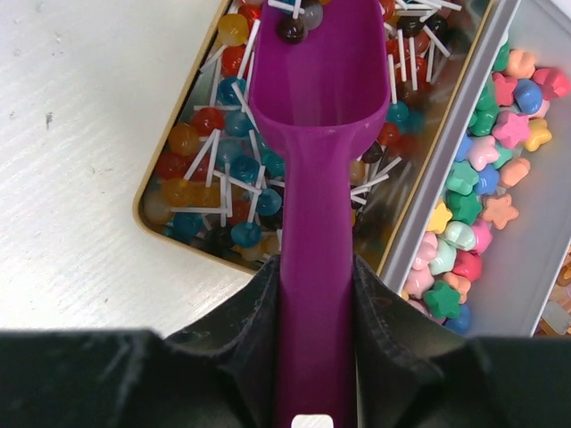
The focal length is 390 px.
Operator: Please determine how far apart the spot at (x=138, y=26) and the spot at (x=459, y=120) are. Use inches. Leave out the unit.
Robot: 6.3
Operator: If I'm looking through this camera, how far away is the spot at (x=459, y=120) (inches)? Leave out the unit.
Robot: 7.0
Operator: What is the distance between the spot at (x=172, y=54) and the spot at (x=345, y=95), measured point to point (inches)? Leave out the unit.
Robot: 3.6
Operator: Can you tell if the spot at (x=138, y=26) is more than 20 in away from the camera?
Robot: no
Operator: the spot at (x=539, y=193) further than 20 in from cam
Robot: no
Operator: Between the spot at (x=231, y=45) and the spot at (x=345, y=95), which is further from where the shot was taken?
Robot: spot at (x=231, y=45)
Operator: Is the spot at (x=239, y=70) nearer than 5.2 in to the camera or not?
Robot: no
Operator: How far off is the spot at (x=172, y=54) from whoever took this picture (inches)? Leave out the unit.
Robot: 7.7
